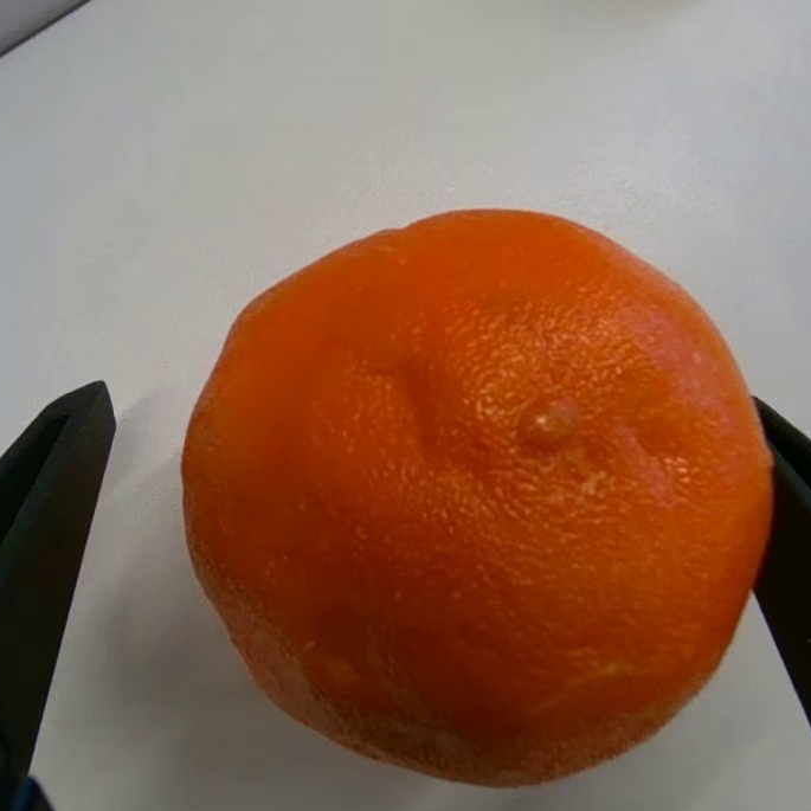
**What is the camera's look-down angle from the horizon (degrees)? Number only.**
74

